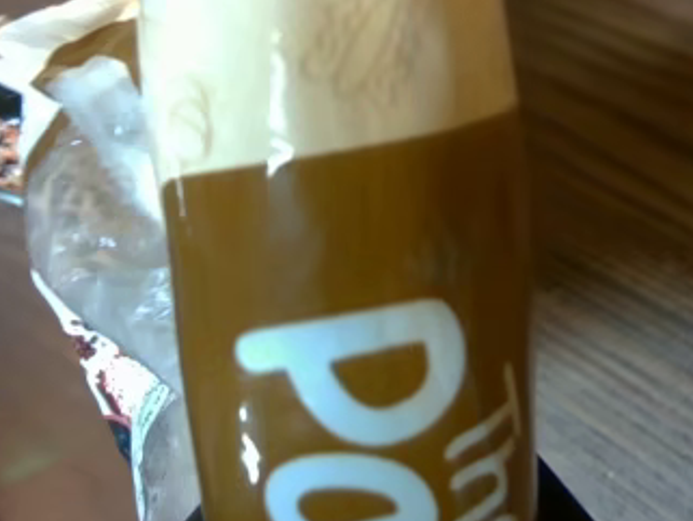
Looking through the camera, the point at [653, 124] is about 14.1 cm away.
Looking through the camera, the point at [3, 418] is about 35.1 cm away.
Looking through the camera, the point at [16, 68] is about 12.3 cm away.
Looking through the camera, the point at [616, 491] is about 16.3 cm away.
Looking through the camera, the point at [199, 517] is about 7.2 cm away.
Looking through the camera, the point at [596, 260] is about 15.5 cm away.
